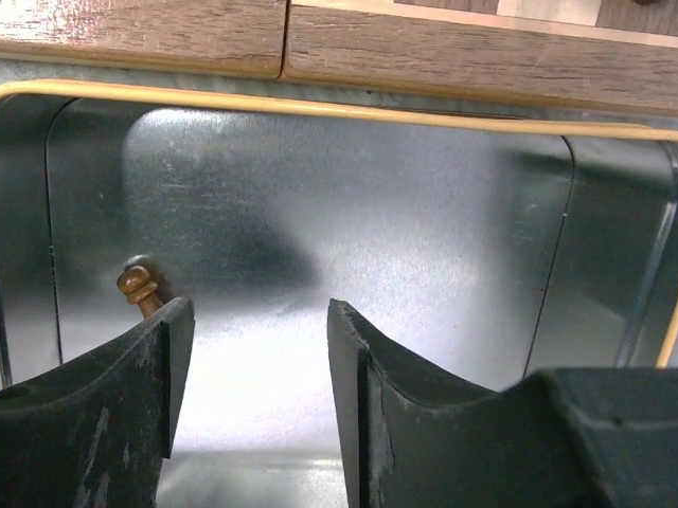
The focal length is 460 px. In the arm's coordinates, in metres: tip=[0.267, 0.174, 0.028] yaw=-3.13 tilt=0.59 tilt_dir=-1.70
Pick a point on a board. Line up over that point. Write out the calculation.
Board: pixel (617, 55)
Going straight down, the gripper lands at: (257, 288)
Error right in the picture ≈ 0.105 m
Error up in the picture ≈ 0.077 m
Picture right, in the arm's axes = (cos(yaw), sin(yaw)) = (cos(-3.13), sin(-3.13)) = (-1.000, -0.012)
Picture up, in the arm's axes = (-sin(yaw), cos(yaw)) = (0.012, -1.000)
Move = error right × picture right + error up × picture up = 0.105 × (-1.000, -0.012) + 0.077 × (0.012, -1.000) = (-0.104, -0.078) m
New position = tip + move = (0.267, 0.174) + (-0.104, -0.078) = (0.163, 0.096) m
Distance to move = √((-0.104)² + (-0.078)²) = 0.130 m
Lined up before moving (within 0.02 m)? 0.130 ≥ 0.02, so no
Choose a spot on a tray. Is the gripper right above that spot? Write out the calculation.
Tray: pixel (507, 235)
Going straight down, the gripper lands at: (257, 288)
Error right in the picture ≈ 0.093 m
Error up in the picture ≈ 0.018 m
Picture right, in the arm's axes = (cos(yaw), sin(yaw)) = (cos(-3.13), sin(-3.13)) = (-1.000, -0.012)
Picture up, in the arm's axes = (-sin(yaw), cos(yaw)) = (0.012, -1.000)
Move = error right × picture right + error up × picture up = 0.093 × (-1.000, -0.012) + 0.018 × (0.012, -1.000) = (-0.093, -0.019) m
New position = tip + move = (0.267, 0.174) + (-0.093, -0.019) = (0.174, 0.155) m
Distance to move = √((-0.093)² + (-0.019)²) = 0.095 m
Lined up (within 0.02 m)? 0.095 ≥ 0.02, so no
